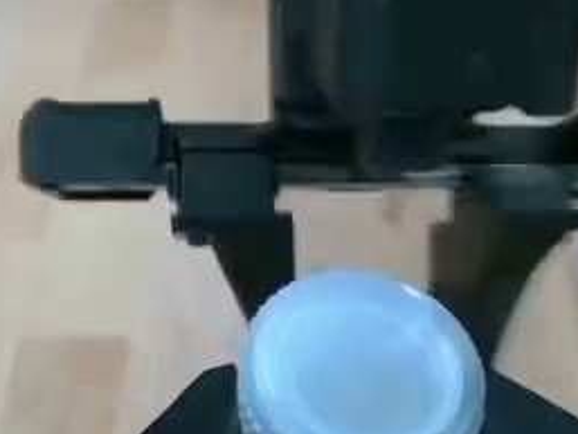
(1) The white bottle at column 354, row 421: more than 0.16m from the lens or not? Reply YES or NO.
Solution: NO
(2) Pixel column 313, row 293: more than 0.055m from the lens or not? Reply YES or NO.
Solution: YES
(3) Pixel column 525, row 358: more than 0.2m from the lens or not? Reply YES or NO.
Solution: YES
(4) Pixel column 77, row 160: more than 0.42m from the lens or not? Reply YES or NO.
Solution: NO
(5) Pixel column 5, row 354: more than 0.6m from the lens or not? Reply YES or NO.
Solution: NO
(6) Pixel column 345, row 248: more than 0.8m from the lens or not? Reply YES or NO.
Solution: NO
